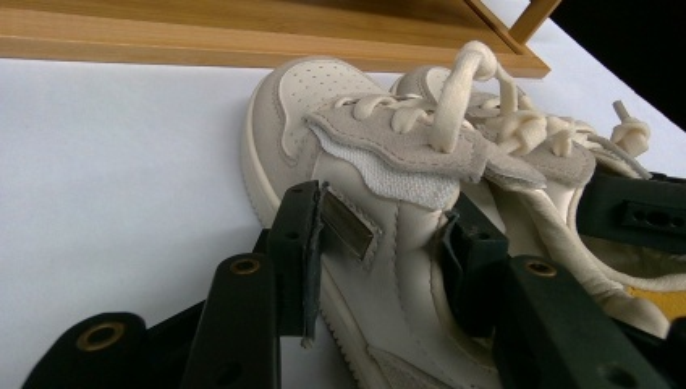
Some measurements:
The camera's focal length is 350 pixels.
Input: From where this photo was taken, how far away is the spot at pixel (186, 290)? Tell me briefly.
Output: Looks like 4.5 inches.
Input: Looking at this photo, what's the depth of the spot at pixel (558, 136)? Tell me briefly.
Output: 4.6 inches, roughly.
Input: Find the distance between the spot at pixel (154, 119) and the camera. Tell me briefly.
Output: Roughly 5.8 inches.
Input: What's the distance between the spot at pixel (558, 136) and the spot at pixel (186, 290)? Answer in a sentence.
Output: That's roughly 5.2 inches.
